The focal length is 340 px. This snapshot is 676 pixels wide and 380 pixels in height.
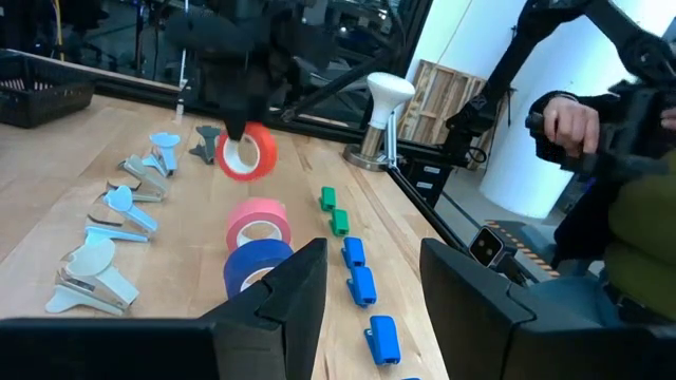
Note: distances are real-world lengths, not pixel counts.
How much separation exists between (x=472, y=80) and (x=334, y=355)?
3.835 m

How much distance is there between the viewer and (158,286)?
0.292 metres

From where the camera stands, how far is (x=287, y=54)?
0.338 m

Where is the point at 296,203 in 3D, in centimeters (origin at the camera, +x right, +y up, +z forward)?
(-6.5, -1.4, 49.5)

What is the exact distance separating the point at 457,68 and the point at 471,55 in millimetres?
171

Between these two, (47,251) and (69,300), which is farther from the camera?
(47,251)

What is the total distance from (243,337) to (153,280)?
0.302 meters

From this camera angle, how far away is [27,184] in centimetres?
35.1

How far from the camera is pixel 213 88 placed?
31.9cm

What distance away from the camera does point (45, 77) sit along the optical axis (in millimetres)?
594

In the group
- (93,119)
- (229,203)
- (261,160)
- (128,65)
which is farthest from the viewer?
(128,65)

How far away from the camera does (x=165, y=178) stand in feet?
1.454

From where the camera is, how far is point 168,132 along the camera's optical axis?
57.1 cm

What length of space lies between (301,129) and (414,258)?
43.3 centimetres

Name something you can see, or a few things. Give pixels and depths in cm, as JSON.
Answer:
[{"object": "red roll", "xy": [248, 153], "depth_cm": 39.4}]

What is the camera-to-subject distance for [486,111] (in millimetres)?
842

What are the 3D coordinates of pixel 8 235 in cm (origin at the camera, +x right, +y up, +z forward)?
(-28.4, -3.6, 28.9)

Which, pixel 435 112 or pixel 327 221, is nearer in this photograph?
pixel 327 221
